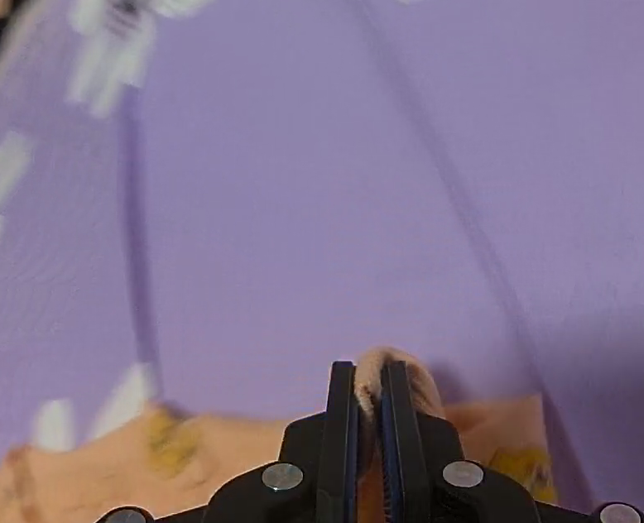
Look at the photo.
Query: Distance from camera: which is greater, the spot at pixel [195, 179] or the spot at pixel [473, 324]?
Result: the spot at pixel [195, 179]
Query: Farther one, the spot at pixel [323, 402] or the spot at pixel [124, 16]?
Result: the spot at pixel [124, 16]
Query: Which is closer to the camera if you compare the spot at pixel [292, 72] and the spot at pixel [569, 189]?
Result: the spot at pixel [569, 189]
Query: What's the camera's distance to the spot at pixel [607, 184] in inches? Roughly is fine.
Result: 6 inches
